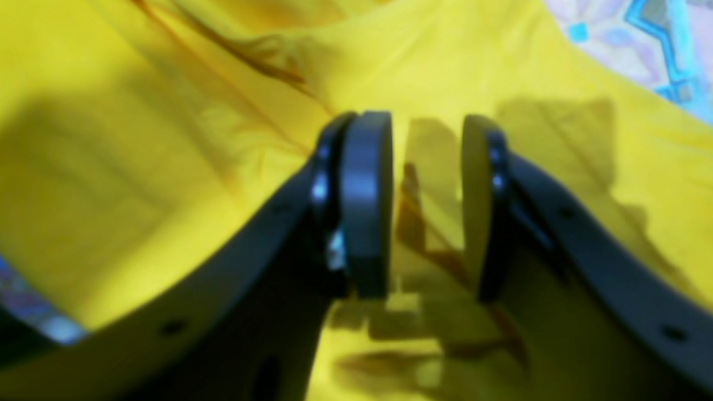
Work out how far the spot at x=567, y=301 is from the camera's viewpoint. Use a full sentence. The spot at x=567, y=301 sits 6.7 centimetres from the camera.
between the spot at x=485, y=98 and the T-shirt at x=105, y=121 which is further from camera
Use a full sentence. Measured from the camera, the farther of the spot at x=485, y=98 and the T-shirt at x=105, y=121 is the T-shirt at x=105, y=121.
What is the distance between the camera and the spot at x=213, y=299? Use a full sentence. Relative to the camera, the spot at x=213, y=299 sits at a depth of 6.6 centimetres.
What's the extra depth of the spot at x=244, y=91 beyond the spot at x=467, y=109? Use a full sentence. The depth gap between the spot at x=467, y=109 and the farther spot at x=244, y=91 is 3.0 centimetres.
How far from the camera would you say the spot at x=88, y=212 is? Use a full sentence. The estimated depth of the spot at x=88, y=212 from the camera is 19.4 centimetres.
